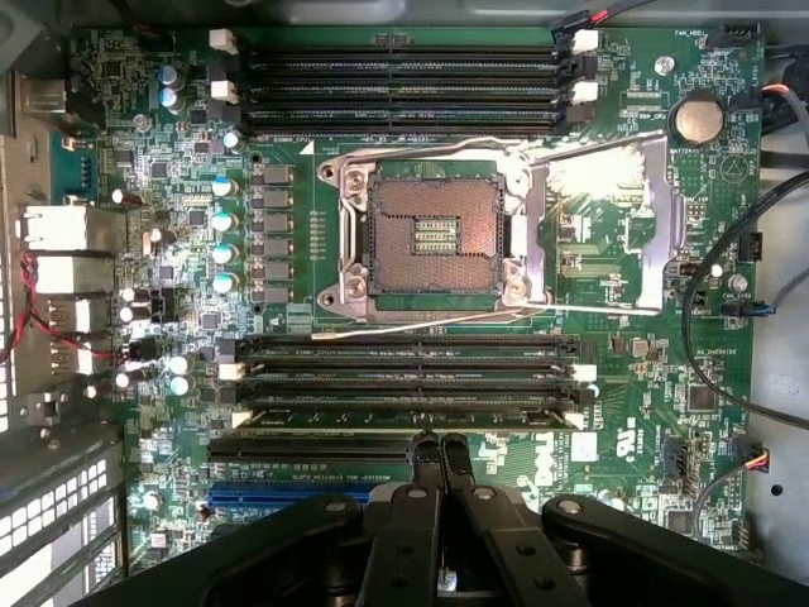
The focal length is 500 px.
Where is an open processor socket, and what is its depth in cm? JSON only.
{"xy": [436, 242], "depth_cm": 21.8}
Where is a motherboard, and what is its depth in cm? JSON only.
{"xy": [632, 419], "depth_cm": 22.4}
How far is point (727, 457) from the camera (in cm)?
22.5
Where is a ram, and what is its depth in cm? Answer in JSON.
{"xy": [405, 415], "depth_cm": 22.2}
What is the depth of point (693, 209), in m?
0.217
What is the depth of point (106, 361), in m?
0.219
